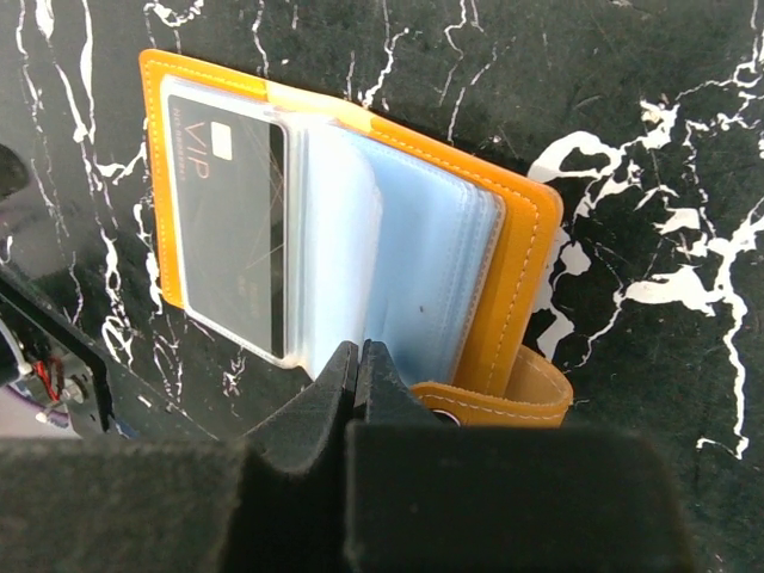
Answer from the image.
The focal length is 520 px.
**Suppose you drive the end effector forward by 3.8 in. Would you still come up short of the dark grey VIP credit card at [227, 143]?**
no

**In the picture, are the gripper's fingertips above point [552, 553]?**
yes

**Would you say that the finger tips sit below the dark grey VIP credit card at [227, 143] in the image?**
yes

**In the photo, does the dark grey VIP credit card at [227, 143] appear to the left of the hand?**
yes

